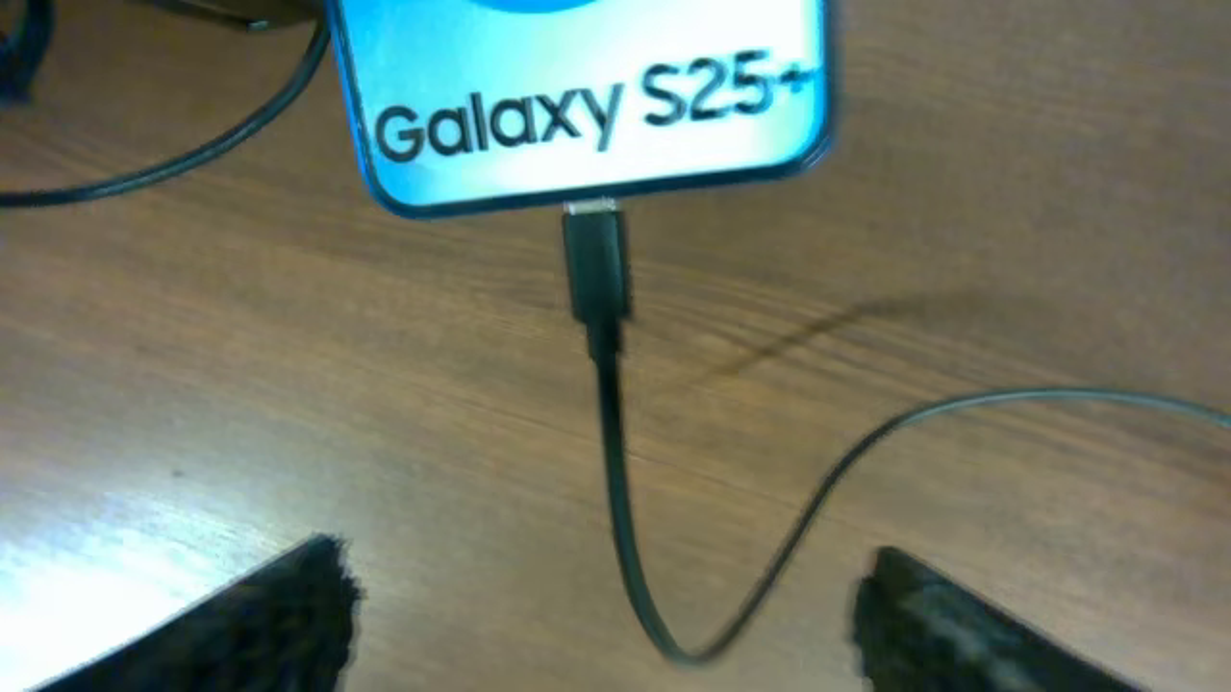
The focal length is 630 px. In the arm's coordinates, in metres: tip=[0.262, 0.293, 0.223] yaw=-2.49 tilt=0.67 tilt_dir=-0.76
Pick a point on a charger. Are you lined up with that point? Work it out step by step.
Charger: pixel (597, 270)
Going straight down, the gripper lands at: (668, 517)
Error right in the picture: about -0.002 m
Error up in the picture: about 0.048 m
Picture right, in the arm's axes = (cos(yaw), sin(yaw)) = (cos(-2.49), sin(-2.49)) = (-0.795, -0.606)
Picture up, in the arm's axes = (-sin(yaw), cos(yaw)) = (0.606, -0.795)
Move = error right * picture right + error up * picture up = -0.002 * (-0.795, -0.606) + 0.048 * (0.606, -0.795) = (0.031, -0.037) m
Target = tip + move = (0.262, 0.293) + (0.031, -0.037) = (0.293, 0.256) m
Length of the move = sqrt(0.031^2 + (-0.037)^2) = 0.048 m
Lined up (within 0.02 m)? 0.048 >= 0.02, so no
